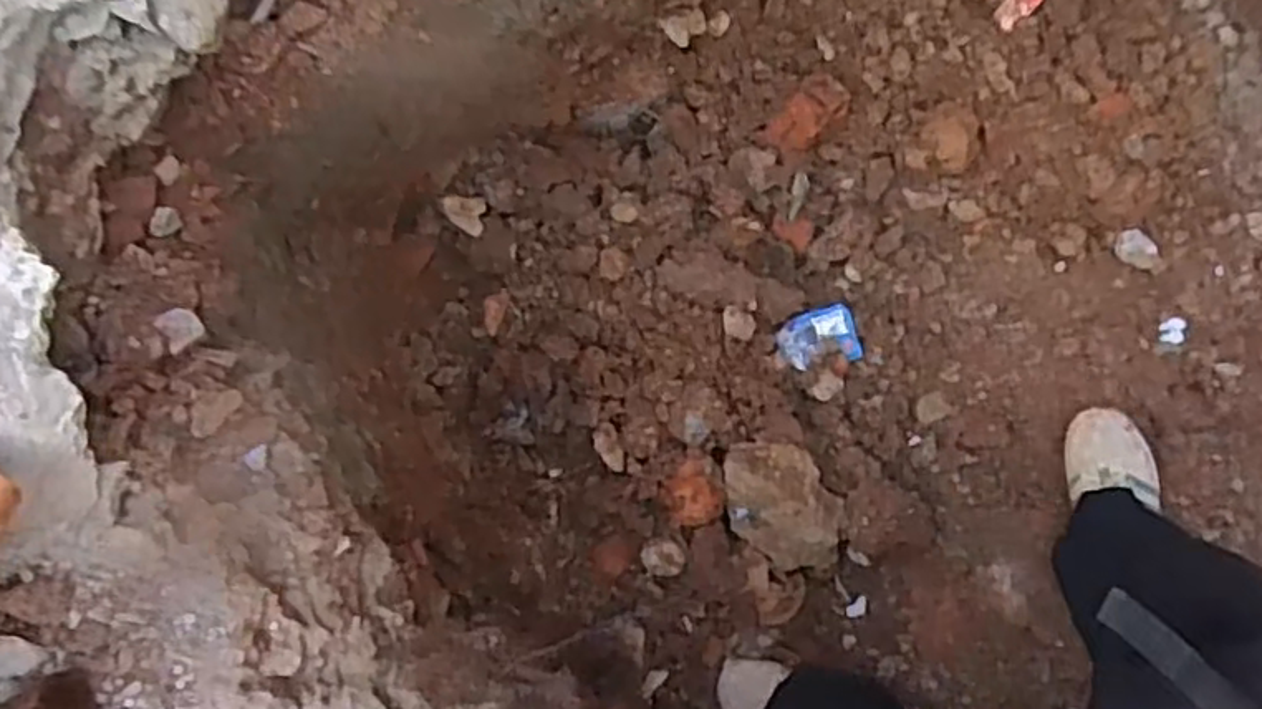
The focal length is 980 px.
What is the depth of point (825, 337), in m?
1.176
